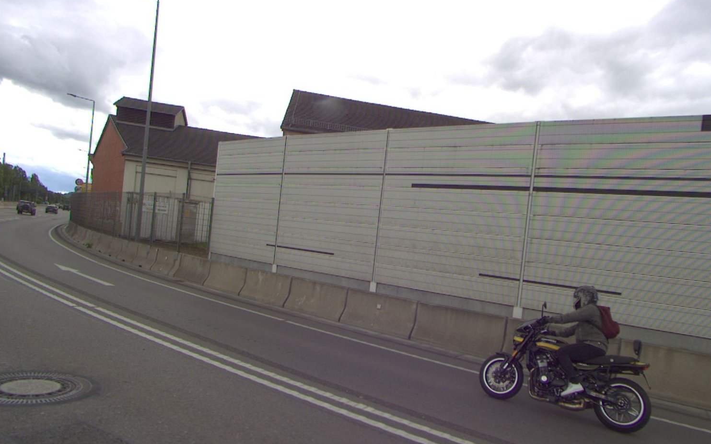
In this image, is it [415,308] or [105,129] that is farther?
[105,129]

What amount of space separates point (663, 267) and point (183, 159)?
27995 mm

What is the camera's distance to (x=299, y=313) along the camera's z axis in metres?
12.1

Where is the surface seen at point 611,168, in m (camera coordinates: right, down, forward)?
(5.25, -1.05, 9.57)

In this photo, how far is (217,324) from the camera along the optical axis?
29.3ft

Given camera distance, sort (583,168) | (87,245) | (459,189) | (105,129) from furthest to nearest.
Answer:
(105,129), (87,245), (459,189), (583,168)

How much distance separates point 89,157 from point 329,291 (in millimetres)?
38467

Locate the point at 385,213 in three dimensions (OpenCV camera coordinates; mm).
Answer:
(821, -208, 12738)

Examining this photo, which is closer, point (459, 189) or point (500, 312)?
point (500, 312)

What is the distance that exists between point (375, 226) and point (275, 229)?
13.3ft

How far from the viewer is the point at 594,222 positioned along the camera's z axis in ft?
31.6

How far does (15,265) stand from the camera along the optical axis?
13.7 metres

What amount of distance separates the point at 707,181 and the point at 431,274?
5954 mm

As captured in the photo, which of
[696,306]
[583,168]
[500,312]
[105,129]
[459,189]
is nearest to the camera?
[696,306]

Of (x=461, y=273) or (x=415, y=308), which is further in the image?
(x=461, y=273)

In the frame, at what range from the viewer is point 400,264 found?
12.3 meters

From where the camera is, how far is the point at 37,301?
8.63 m

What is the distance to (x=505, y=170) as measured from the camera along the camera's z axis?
10810 millimetres

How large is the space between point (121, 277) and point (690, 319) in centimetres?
1481

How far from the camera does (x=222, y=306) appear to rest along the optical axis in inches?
448

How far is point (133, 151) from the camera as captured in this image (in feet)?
101

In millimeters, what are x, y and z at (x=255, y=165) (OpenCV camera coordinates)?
(-3407, -1849, 16529)

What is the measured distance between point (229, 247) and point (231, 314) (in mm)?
7110
